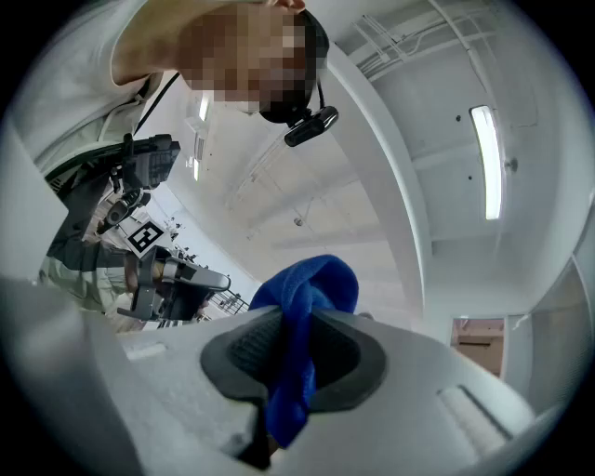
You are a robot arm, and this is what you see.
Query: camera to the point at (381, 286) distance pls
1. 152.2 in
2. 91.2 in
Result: 1
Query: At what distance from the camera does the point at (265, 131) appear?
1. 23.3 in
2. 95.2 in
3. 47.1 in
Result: 2
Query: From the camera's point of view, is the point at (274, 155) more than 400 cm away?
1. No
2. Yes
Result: 1
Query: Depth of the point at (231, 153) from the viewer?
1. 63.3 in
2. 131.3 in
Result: 2
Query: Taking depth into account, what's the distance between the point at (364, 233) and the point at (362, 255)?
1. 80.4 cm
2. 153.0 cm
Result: 1
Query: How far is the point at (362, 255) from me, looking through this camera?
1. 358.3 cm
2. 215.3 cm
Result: 1
